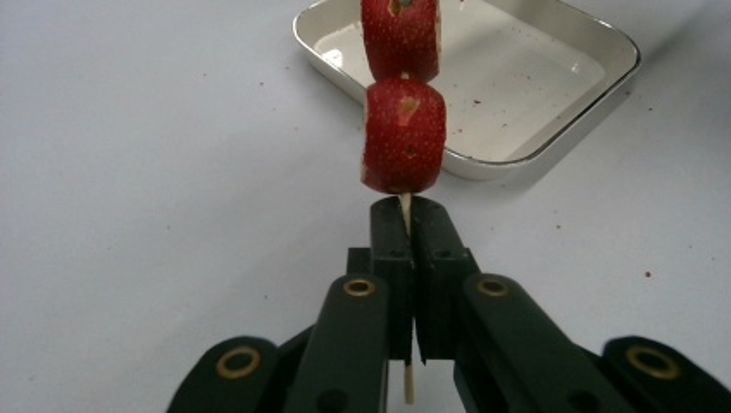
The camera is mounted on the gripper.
The picture puts the white tray at a depth of 22 cm.
The camera's distance to the bumpy red fruit chunk at (404, 110) comes out to 8 cm.
